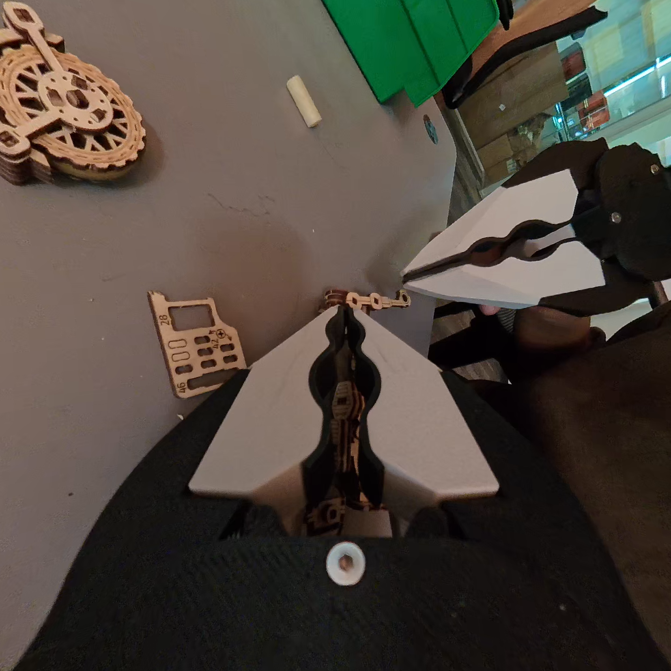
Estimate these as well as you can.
**Question:** The grey table at (88, 248) is how far from the wheel assembly at (51, 100)?
**Answer:** Looks like 3.8 cm.

**Question:** What is the depth value of the wheel assembly at (51, 100)?
**Answer:** The wheel assembly at (51, 100) sits about 9.2 cm away.

**Question:** Determine whether the grey table at (88, 248) is located at a distance greater than 5.1 cm from the camera. True or false?
**Answer:** True

**Question:** Which sits further from the lens, the point at (530, 74) or the point at (46, 413)?
**Answer:** The point at (530, 74) is more distant.

**Question:** Tell me if the point at (549, 516) is nearer to the camera than 8 cm. True or false?
**Answer:** True

**Question:** Would you say the point at (193, 207) is behind the point at (517, 457), depth-wise, from the camera's view? True or false?
**Answer:** True

